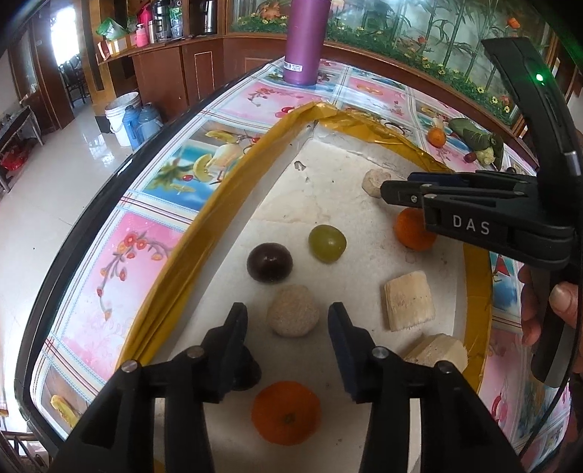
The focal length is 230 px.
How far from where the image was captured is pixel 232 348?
0.274 feet

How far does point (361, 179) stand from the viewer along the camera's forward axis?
205 mm

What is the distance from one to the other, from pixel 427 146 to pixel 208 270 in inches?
13.07

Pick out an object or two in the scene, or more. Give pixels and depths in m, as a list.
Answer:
- green grape (326, 243): 0.144 m
- beige round ball (293, 315): 0.119 m
- dark plum (269, 261): 0.129 m

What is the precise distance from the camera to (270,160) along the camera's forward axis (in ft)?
0.538

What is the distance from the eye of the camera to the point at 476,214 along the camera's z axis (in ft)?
0.242

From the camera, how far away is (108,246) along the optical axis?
14.1 cm

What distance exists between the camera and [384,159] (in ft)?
0.694

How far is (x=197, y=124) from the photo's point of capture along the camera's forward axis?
0.754 feet

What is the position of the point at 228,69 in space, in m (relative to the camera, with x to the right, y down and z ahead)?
(-0.365, -0.997, 1.054)

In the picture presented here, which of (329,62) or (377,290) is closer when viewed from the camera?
(377,290)

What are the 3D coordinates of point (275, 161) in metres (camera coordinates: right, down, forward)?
(-0.012, -0.059, 0.172)

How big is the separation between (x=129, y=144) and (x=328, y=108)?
5.816 ft

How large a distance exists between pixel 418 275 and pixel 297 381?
9.6 cm

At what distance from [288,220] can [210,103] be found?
0.216m

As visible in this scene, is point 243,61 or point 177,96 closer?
point 243,61

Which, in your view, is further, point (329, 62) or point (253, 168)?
point (329, 62)

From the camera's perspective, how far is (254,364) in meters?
0.107
